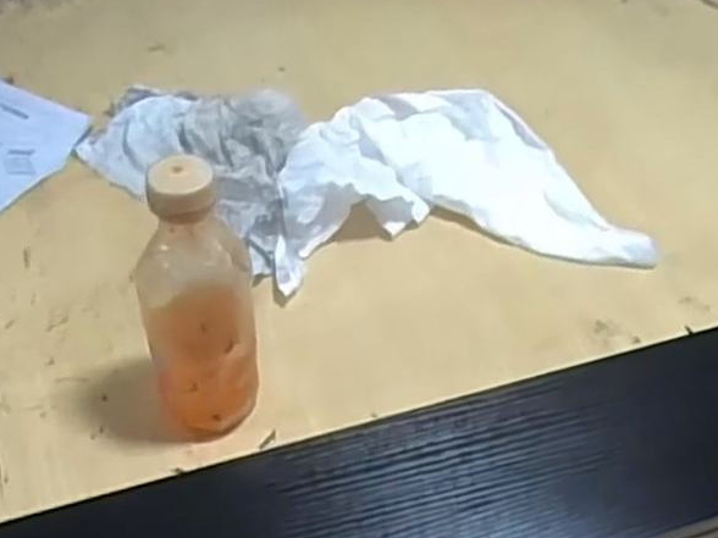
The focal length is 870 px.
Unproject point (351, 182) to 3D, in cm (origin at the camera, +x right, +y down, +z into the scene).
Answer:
(-0.7, -6.9, 69.3)

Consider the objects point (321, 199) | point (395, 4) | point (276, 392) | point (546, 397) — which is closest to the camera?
point (546, 397)

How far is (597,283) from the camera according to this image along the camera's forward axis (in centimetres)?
71.0

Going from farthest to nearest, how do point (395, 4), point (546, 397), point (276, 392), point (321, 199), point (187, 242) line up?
point (395, 4), point (321, 199), point (276, 392), point (546, 397), point (187, 242)

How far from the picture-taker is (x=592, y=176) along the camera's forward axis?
0.863 meters

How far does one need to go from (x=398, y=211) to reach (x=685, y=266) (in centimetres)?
25.1

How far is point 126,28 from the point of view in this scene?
0.975 m

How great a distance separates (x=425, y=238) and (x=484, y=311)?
88 mm

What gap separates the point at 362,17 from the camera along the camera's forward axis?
3.301ft

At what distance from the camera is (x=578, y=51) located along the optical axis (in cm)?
98.1

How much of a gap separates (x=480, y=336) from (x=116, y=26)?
580mm

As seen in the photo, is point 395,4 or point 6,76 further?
point 395,4

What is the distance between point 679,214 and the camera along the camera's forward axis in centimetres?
81.0

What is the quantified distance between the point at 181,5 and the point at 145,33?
0.066 metres

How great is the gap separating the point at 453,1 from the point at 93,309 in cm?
59.7

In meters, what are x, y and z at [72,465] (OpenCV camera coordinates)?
(-0.197, 0.135, 0.584)

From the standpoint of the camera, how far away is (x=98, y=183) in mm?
791

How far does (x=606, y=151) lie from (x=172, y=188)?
1.787ft

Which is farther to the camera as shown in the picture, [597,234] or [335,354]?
[597,234]

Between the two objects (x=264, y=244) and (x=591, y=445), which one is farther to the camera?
(x=264, y=244)

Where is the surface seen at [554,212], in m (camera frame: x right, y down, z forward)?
(0.168, -0.048, 0.754)

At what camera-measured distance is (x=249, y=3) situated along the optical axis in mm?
1008

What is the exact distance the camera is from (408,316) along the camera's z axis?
695mm
